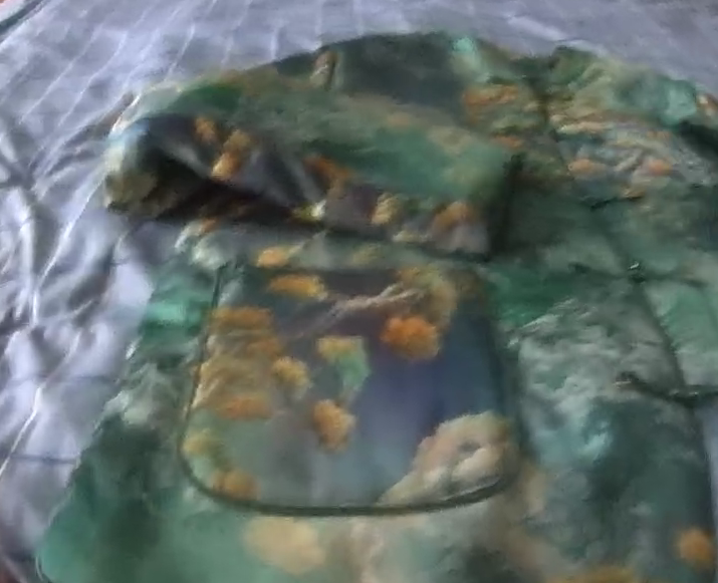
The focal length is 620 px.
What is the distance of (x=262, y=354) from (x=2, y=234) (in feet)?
0.89

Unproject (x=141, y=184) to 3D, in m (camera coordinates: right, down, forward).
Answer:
(-0.132, -0.071, 0.368)

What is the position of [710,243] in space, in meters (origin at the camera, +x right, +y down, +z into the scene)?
(0.238, -0.045, 0.370)

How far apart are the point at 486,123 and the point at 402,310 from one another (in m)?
0.23

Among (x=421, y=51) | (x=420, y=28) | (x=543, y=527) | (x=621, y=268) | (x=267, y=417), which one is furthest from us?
(x=420, y=28)

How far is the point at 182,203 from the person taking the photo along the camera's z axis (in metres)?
0.40

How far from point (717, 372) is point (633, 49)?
0.63 metres

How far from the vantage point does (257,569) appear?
207 mm

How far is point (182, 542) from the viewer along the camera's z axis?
21.3cm

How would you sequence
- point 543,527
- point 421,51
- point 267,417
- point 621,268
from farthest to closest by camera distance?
1. point 421,51
2. point 621,268
3. point 267,417
4. point 543,527

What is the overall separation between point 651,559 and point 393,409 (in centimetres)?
12.3

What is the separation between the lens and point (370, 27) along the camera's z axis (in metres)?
0.71

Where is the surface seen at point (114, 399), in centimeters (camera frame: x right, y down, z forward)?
(-11.3, 4.9, 26.8)

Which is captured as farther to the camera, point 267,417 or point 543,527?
point 267,417

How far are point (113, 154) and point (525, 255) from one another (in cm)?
24.7

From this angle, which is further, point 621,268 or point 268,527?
point 621,268

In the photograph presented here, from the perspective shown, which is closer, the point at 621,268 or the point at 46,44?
the point at 621,268

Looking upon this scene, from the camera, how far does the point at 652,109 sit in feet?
1.74

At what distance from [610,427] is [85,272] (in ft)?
1.05

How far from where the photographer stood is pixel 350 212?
1.143 ft

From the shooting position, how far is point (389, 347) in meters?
0.28

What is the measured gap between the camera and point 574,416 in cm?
24.1

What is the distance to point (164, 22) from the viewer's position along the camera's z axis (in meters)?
0.75
